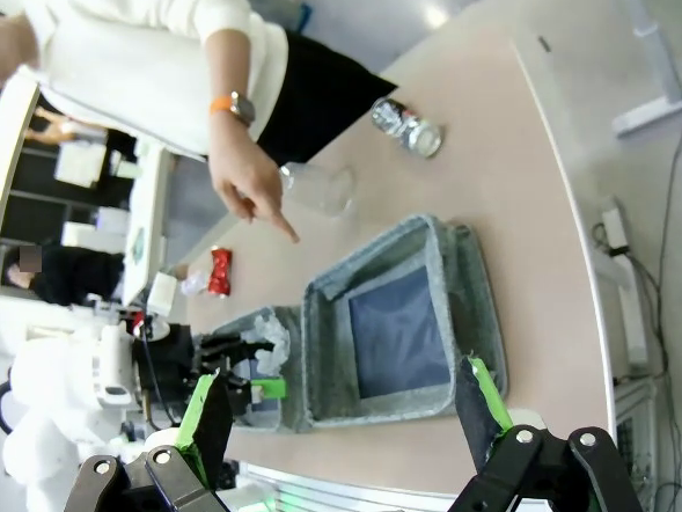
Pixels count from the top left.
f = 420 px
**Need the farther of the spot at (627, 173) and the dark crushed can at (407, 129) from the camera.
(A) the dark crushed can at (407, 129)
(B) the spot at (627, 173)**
(B) the spot at (627, 173)

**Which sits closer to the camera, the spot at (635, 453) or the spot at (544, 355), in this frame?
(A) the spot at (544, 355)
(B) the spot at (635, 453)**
(A) the spot at (544, 355)

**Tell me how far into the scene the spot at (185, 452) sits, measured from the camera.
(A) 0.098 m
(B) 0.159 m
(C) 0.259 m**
(A) 0.098 m

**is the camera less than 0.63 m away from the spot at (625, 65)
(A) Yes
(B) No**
(B) No

